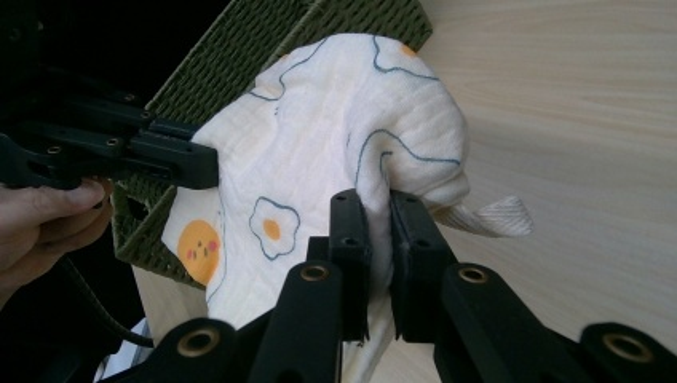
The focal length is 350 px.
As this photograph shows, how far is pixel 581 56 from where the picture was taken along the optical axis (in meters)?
0.260

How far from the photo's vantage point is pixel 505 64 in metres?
0.300

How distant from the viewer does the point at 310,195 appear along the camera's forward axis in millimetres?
133

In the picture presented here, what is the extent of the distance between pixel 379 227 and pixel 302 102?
76 millimetres

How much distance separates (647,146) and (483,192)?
0.098 meters

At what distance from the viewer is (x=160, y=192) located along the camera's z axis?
48.9 cm

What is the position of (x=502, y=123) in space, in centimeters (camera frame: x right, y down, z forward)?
(13.1, -5.5, 27.5)

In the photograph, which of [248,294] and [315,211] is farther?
[248,294]

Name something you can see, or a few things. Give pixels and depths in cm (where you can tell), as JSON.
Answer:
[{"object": "small striped tag", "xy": [495, 217]}, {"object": "cloth", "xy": [336, 144], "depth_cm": 12.9}]

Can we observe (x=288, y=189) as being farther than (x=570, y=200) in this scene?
No

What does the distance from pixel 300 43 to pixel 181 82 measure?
26.9cm

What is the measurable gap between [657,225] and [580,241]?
1.42 inches

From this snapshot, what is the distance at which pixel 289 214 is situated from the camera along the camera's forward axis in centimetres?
14.1

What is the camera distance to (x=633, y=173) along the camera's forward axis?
206mm

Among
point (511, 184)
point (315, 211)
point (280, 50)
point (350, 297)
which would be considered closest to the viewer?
point (350, 297)

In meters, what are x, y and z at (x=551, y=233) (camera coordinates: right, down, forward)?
(0.136, 0.026, 0.217)

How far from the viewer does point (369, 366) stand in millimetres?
96

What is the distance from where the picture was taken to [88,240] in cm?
22.0
